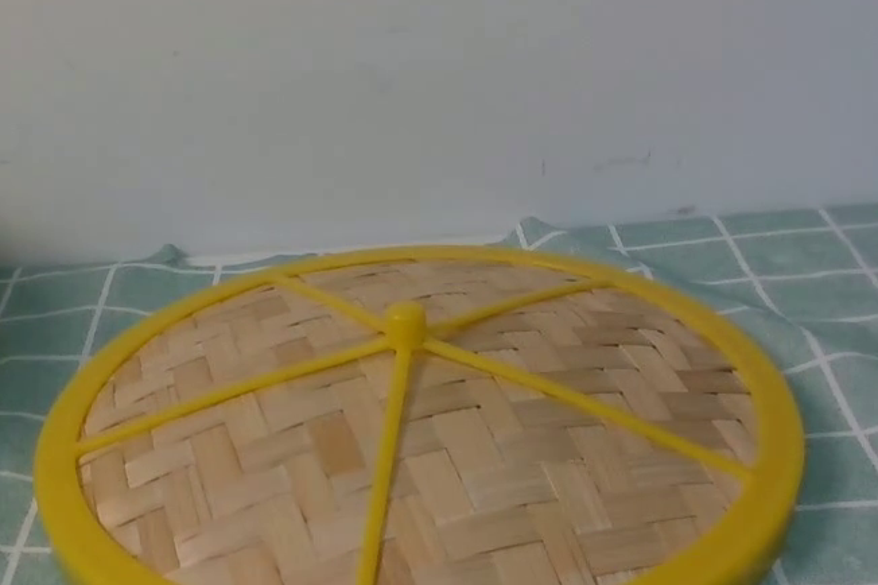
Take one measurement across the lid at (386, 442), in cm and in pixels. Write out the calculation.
Actual size: about 23.5 cm
Endpoints: (75, 460), (796, 420)
Size in the image = sqrt((796 - 75)^2 + (460 - 420)^2) = 722 px
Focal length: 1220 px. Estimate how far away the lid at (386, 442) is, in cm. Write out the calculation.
Depth = focal length * actual size / size in the image = 1220 * 23.5 / 722 = 39.7 cm
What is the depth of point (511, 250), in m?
0.52
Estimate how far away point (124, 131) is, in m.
0.54
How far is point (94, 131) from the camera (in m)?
0.54
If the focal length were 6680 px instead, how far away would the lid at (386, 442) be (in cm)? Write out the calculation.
Depth = focal length * actual size / size in the image = 6680 * 23.5 / 722 = 217.4 cm
